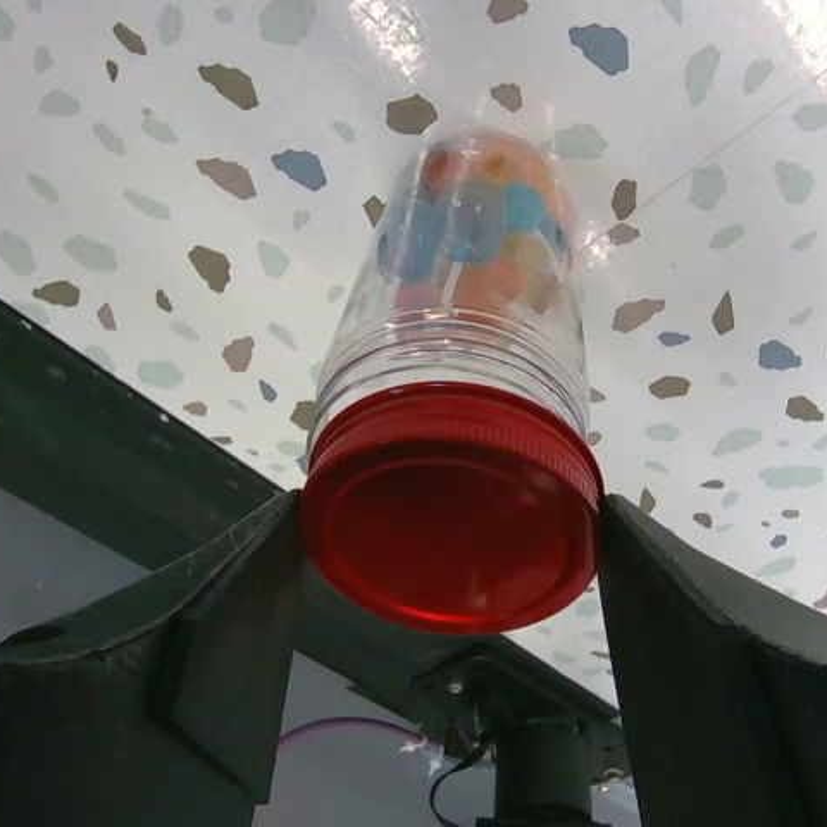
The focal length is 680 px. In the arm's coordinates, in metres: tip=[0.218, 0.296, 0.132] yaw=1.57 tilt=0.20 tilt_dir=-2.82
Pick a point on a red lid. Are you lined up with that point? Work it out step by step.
Red lid: pixel (450, 509)
Where the gripper would land: (451, 505)
Gap right in the image ≈ 0.000 m
Gap up in the image ≈ 0.005 m
Image right, in the arm's axes = (cos(yaw), sin(yaw)) = (cos(1.57), sin(1.57)) = (0.001, 1.000)
Image up, in the arm's axes = (-sin(yaw), cos(yaw)) = (-1.000, 0.001)
Move = gap right × image right + gap up × image up = 0.000 × (0.001, 1.000) + 0.005 × (-1.000, 0.001) = (-0.005, 0.000) m
Goal = tip + move = (0.218, 0.296) + (-0.005, 0.000) = (0.213, 0.296) m
Length of the move = √((-0.005)² + 0.000²) = 0.005 m
Lined up (within 0.02 m)? 0.005 < 0.02, so yes
